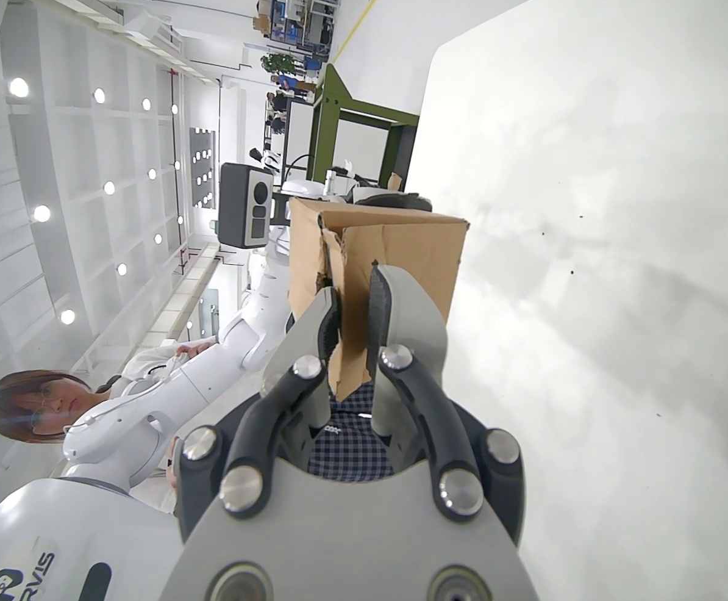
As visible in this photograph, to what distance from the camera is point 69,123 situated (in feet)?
10.43

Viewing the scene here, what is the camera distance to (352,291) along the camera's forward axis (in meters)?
0.12

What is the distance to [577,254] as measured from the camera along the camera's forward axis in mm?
257

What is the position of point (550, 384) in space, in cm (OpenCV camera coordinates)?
(18.6, 8.4, 28.6)

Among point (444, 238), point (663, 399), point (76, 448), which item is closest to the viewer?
point (444, 238)

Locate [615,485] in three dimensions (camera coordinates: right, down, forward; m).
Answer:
(0.204, 0.150, 0.221)

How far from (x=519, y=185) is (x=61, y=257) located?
5097 millimetres

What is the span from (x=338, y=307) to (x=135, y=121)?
6.26m

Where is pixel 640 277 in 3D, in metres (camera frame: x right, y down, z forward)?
(0.210, -0.017, 0.207)

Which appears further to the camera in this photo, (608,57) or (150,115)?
(150,115)

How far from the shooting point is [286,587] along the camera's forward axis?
0.05 metres

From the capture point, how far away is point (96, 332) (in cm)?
411.4

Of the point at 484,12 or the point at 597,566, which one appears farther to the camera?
the point at 484,12

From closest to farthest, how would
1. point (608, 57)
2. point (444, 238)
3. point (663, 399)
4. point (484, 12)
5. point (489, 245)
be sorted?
point (444, 238)
point (663, 399)
point (608, 57)
point (489, 245)
point (484, 12)

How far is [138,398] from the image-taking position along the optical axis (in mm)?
462

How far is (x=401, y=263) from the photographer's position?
0.462 ft

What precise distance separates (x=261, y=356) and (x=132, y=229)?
18.688ft

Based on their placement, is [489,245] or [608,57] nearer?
[608,57]

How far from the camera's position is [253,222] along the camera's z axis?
9.35 inches

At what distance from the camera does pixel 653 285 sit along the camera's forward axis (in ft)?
0.65

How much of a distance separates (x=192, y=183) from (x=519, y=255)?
686.9cm

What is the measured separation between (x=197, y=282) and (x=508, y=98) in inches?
253.87

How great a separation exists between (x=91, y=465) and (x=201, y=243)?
657.8 centimetres
